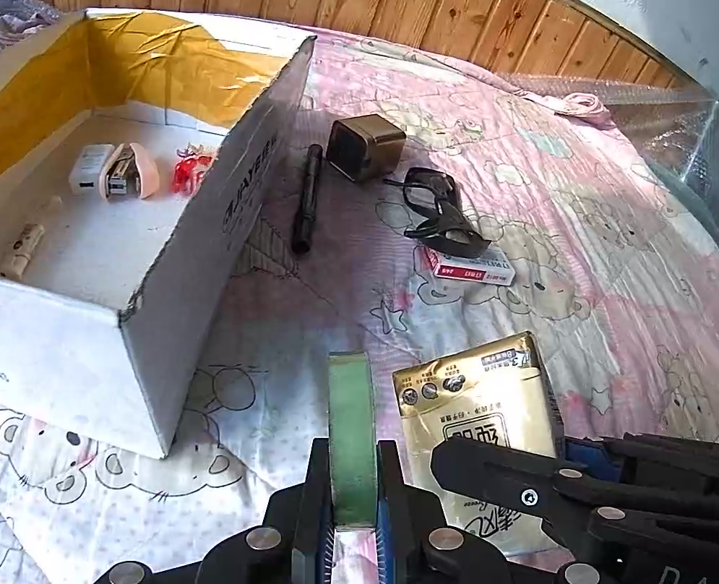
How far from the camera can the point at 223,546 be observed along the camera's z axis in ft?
0.23

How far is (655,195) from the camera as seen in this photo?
2.105ft

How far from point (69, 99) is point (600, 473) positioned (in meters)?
0.48

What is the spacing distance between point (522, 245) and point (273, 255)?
0.24m

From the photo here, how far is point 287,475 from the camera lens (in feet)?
0.69

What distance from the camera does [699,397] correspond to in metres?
0.35

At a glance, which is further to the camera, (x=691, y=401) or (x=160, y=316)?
(x=691, y=401)

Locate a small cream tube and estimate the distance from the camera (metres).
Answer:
(22,252), 0.243 metres

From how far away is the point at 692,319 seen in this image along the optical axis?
44.1cm

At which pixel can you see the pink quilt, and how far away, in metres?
[606,252], 0.460 metres

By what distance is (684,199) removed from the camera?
0.73 metres

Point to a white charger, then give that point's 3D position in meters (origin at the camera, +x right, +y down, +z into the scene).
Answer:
(89, 178), at (-0.209, -0.094, 0.294)

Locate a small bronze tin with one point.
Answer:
(366,145)

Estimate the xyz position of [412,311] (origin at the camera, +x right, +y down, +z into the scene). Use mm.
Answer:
(38, 14, 315)

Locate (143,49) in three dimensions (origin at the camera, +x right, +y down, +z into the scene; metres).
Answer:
(-0.192, -0.225, 0.325)

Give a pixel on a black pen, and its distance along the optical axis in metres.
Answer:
(308, 198), 0.346 metres

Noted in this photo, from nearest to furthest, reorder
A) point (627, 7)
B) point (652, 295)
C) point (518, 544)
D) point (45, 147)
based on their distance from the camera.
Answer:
1. point (518, 544)
2. point (45, 147)
3. point (652, 295)
4. point (627, 7)

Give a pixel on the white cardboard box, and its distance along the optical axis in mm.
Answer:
[14, 346], 138 mm

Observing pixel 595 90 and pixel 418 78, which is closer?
pixel 418 78

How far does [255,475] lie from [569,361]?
25.5cm

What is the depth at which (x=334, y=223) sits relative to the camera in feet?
1.16

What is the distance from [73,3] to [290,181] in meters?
0.59

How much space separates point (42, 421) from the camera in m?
0.19
